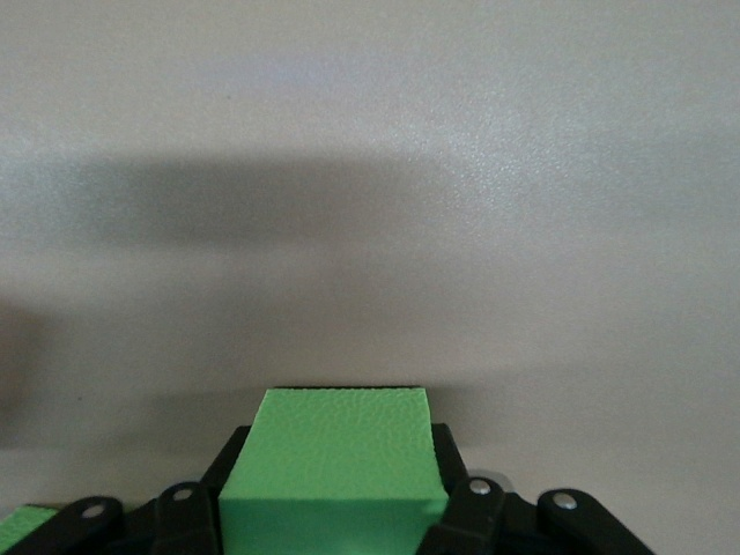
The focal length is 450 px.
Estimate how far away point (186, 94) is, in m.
0.150
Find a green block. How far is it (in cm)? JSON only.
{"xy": [335, 474], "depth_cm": 12.0}
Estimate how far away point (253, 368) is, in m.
0.171
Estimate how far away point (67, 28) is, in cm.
14.5
